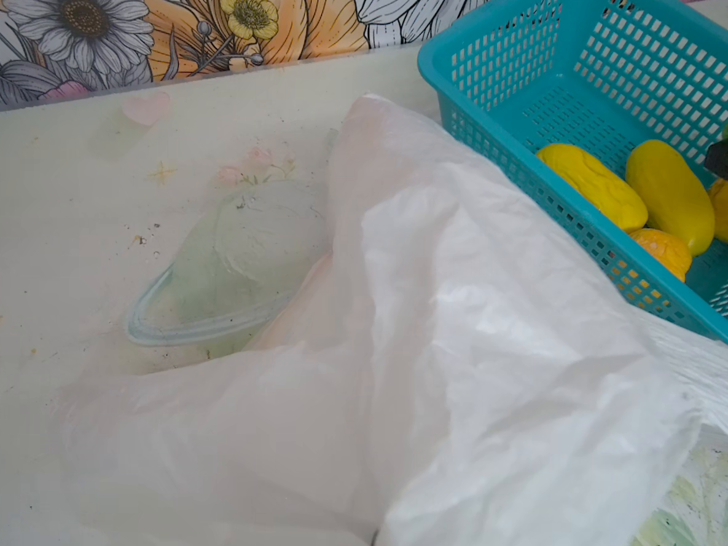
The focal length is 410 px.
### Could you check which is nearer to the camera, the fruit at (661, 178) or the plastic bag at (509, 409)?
The plastic bag

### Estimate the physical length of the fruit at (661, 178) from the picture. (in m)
0.117m

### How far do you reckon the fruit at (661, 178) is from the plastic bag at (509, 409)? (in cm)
41.8cm

